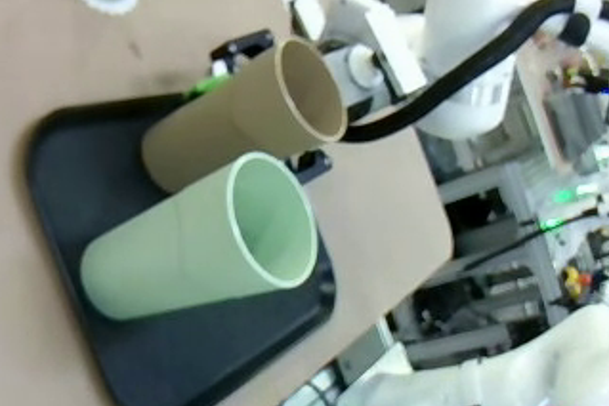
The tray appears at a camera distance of 54.8 cm.
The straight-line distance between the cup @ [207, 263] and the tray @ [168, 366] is 16.3 cm.
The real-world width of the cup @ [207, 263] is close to 7.2 cm.
